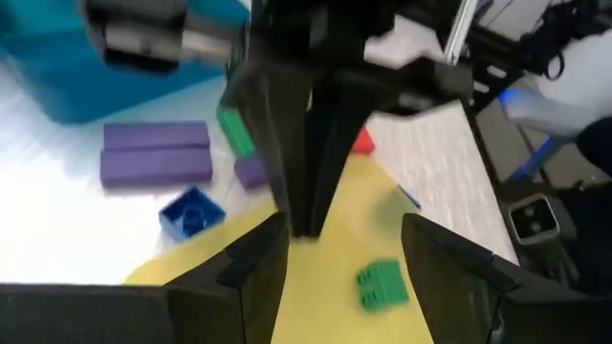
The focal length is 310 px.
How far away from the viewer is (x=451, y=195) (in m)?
0.35

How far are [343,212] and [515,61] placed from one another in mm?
600

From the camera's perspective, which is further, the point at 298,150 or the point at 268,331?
the point at 298,150

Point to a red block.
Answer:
(360, 142)

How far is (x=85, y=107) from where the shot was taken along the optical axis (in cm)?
22.9

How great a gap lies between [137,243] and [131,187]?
0.04 meters

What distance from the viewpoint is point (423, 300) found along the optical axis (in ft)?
0.29

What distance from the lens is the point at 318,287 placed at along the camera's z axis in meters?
0.23

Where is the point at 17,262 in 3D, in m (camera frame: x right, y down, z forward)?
(-0.173, 0.051, 0.182)

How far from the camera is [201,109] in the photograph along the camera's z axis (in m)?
0.29

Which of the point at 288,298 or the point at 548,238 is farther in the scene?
the point at 548,238

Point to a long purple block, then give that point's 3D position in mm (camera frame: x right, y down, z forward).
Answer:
(155, 165), at (-114, -7, 230)

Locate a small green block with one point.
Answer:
[382, 283]

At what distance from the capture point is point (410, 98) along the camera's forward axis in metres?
0.18

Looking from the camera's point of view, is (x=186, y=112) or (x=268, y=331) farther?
(x=186, y=112)

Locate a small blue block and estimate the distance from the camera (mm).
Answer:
(192, 212), 214 mm

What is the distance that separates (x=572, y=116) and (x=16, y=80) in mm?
927

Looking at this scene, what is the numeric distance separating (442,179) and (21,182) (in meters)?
0.38

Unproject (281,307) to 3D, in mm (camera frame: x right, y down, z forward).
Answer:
(-19, 93, 218)

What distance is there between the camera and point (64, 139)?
0.23 meters

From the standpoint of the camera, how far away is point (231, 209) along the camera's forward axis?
0.25 metres
